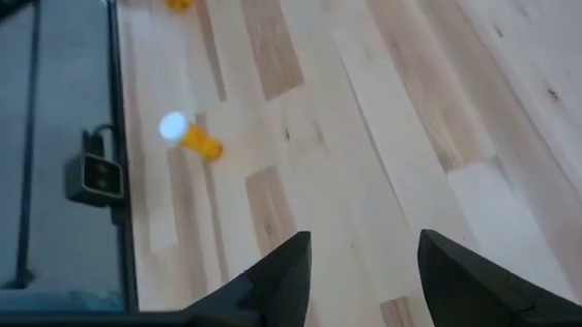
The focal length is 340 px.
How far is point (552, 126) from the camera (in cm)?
26.0
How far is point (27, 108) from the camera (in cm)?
49.1
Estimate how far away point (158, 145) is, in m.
0.384
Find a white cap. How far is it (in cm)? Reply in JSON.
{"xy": [172, 122], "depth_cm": 30.3}
